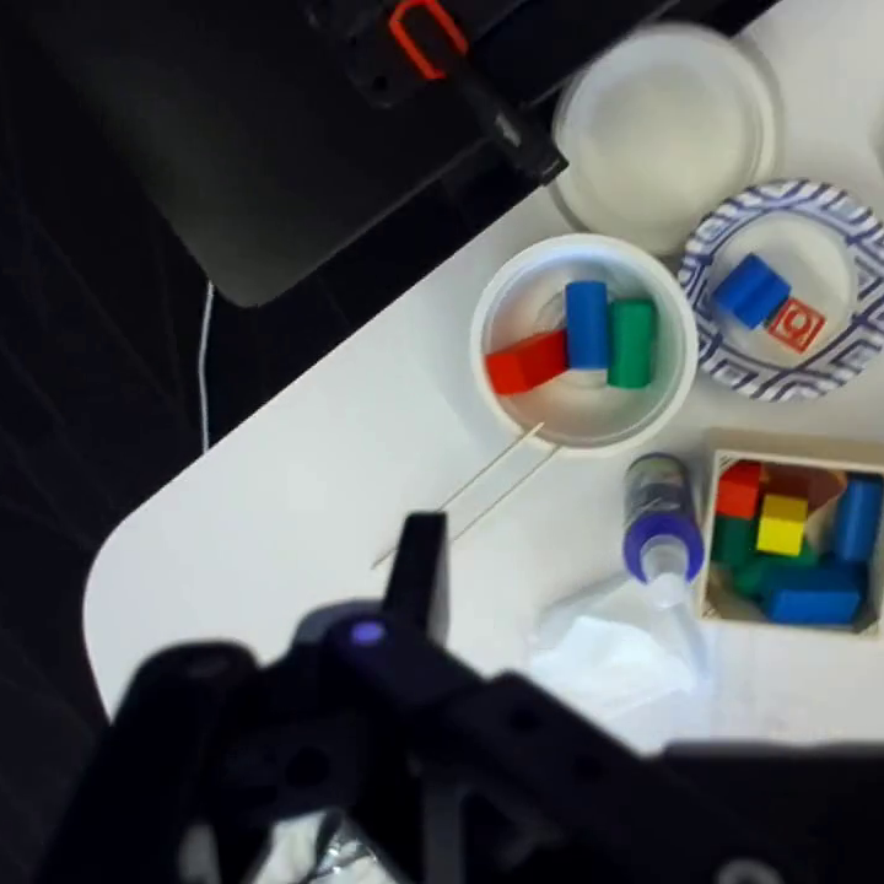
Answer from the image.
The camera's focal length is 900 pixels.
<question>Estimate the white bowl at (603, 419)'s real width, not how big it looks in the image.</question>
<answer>I'd put it at 159 mm.</answer>
